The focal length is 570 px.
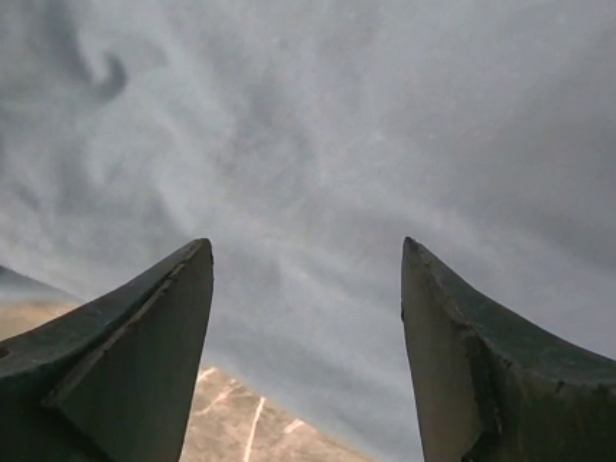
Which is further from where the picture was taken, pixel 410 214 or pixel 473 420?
pixel 410 214

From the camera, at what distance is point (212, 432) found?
12.34 inches

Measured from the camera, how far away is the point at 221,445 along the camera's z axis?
0.32 metres

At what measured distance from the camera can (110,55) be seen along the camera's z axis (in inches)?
10.02

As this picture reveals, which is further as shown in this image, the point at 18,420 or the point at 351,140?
the point at 351,140

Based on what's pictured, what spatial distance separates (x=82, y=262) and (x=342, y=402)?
15.1 centimetres

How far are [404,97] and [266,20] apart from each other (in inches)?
2.54

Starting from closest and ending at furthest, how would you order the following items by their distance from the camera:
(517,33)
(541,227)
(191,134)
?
(517,33)
(541,227)
(191,134)

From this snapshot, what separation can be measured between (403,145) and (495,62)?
0.05m

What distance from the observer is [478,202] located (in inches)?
8.88

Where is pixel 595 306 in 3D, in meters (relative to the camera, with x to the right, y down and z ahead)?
(0.115, 0.030, 0.226)

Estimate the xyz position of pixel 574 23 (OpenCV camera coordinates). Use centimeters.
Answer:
(9.5, -7.4, 19.3)

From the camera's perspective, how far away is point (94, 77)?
0.857 ft

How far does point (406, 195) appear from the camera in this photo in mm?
234

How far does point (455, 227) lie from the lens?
232 millimetres

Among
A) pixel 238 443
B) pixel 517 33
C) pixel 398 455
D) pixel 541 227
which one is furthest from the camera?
pixel 238 443

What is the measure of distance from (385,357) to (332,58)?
0.443ft

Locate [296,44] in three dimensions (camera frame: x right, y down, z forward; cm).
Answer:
(-0.5, -7.6, 22.5)

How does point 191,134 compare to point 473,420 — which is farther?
point 191,134

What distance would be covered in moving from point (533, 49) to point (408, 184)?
70 millimetres

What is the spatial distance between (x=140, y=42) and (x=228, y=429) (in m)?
0.20

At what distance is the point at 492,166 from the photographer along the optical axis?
0.718 feet

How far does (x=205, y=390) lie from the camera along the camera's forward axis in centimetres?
30.5
